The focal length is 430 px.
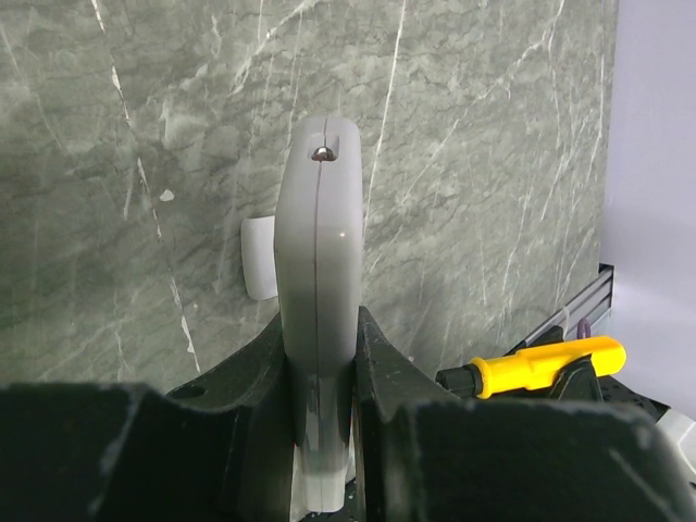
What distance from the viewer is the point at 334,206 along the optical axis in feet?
0.267

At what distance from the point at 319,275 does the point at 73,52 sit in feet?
0.567

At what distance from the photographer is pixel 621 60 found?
0.566 meters

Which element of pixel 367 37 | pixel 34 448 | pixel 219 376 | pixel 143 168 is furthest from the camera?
pixel 367 37

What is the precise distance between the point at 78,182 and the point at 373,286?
0.663 ft

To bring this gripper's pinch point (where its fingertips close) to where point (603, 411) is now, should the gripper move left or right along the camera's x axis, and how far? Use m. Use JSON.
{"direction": "right", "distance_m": 0.027}

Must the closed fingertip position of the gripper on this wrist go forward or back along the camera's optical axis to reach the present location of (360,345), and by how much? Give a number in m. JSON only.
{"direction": "back", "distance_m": 0.045}

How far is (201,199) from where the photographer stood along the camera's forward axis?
8.89 inches

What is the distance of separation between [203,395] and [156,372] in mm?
175

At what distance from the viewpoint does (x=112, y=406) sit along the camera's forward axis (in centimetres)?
3.4

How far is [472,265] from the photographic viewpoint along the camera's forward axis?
40.7 centimetres

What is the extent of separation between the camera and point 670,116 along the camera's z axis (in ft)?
1.795

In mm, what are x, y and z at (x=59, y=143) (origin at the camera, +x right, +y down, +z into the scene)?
(-123, -52, 181)

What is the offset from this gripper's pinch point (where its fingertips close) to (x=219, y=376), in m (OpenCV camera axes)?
(-0.020, 0.005, -0.064)

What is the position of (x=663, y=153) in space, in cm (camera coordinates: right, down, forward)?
(42.6, -14.7, 56.5)

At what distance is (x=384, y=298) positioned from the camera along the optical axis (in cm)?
33.4

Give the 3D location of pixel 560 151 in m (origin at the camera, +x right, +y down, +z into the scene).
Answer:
(0.246, -0.129, 0.486)

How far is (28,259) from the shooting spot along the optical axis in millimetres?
181

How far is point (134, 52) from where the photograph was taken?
193 mm

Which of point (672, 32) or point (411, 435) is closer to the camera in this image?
point (411, 435)

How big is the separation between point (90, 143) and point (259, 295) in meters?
0.116

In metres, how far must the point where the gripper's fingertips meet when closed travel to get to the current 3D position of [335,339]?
0.056

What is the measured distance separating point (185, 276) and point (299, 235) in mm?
169

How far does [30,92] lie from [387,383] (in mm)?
188

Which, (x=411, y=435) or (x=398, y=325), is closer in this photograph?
(x=411, y=435)

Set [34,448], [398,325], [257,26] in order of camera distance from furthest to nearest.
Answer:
[398,325] > [257,26] > [34,448]
